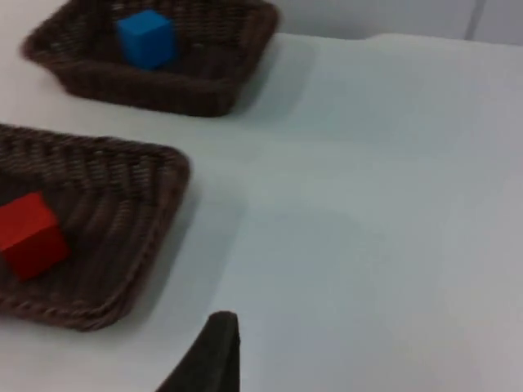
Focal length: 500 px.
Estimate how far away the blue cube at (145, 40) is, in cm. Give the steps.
Real span ~ 6.9 cm
Edge pixels: (123, 48), (173, 31)
Span in the image = sqrt((173 - 123)**2 + (48 - 31)**2) = 53 px
Depth = focal length * real span / span in the image = 500 * 6.9 / 53 = 65.1 cm
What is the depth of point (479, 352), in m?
0.402
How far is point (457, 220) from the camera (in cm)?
49.3
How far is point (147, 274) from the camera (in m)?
0.401
